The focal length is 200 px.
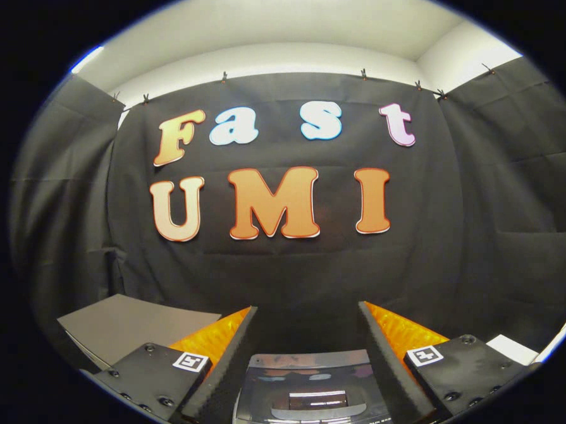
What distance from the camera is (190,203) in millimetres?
874

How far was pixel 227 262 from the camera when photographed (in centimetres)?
86.6

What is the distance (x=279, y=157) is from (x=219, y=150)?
0.291 metres

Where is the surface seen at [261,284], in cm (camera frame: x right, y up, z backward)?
(-10.3, -36.7, -85.8)

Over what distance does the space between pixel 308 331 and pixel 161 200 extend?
1.038 m

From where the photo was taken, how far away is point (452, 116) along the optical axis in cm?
84.7

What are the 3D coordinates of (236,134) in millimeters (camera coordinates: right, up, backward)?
(-231, 427, -905)

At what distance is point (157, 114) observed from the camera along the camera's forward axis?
0.926 metres

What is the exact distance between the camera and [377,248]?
2.818 ft

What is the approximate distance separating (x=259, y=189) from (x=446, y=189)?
40.02 inches

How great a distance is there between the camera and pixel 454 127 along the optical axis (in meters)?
0.854

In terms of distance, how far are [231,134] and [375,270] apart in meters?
1.024

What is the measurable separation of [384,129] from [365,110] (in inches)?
6.52

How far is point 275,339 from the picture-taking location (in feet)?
2.749

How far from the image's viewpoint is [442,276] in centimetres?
84.0

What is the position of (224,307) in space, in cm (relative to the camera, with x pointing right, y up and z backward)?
(-29.6, -52.1, -85.7)

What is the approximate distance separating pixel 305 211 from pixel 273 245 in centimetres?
21.5

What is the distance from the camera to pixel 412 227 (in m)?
0.860
